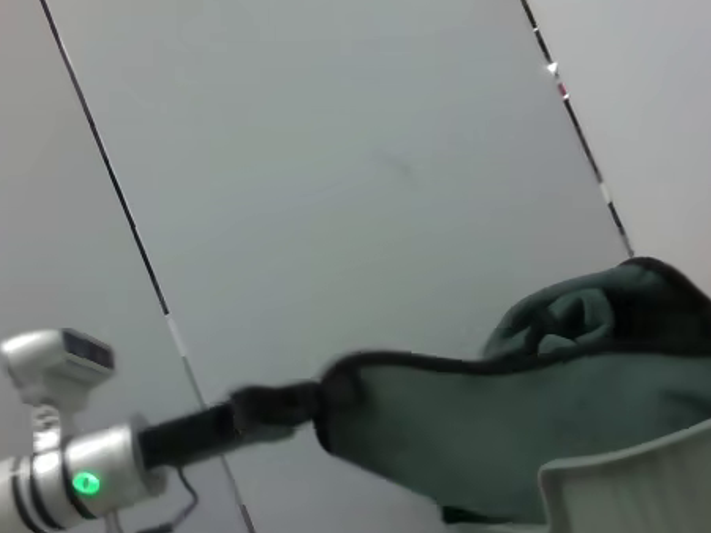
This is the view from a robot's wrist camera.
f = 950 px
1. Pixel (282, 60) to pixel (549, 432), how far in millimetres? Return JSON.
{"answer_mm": 396}
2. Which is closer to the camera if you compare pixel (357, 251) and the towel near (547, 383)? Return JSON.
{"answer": "towel near (547, 383)"}
